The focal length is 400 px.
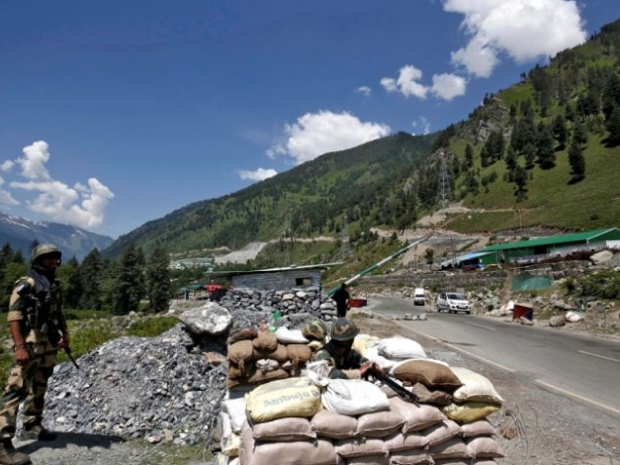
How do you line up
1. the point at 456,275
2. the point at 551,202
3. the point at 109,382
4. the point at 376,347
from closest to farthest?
1. the point at 376,347
2. the point at 109,382
3. the point at 456,275
4. the point at 551,202

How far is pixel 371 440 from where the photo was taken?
405 centimetres

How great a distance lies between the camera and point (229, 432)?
5.03 meters

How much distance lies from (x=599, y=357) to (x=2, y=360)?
25.0 meters

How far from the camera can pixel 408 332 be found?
62.4 ft

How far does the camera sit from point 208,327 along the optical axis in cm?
1005

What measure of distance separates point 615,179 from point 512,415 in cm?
7219

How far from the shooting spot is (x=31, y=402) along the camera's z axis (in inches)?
239

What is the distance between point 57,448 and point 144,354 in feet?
11.1

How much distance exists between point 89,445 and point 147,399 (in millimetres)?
1672

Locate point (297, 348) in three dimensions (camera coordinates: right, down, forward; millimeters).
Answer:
(-192, 1803, 6256)

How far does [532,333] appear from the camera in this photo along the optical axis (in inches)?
738

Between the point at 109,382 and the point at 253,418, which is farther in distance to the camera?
the point at 109,382

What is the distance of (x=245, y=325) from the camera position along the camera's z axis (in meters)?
13.9

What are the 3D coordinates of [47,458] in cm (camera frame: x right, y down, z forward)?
(-361, 312, 573)

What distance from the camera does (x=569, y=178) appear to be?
247ft

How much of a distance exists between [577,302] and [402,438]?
23.0 meters

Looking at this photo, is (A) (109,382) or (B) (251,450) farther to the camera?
(A) (109,382)

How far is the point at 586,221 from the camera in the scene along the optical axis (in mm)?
54053

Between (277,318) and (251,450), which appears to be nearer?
(251,450)

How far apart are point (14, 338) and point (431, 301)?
41078mm

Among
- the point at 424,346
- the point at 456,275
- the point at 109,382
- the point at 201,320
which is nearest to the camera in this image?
the point at 109,382

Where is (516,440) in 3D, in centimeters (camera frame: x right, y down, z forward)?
(324, 326, 617)
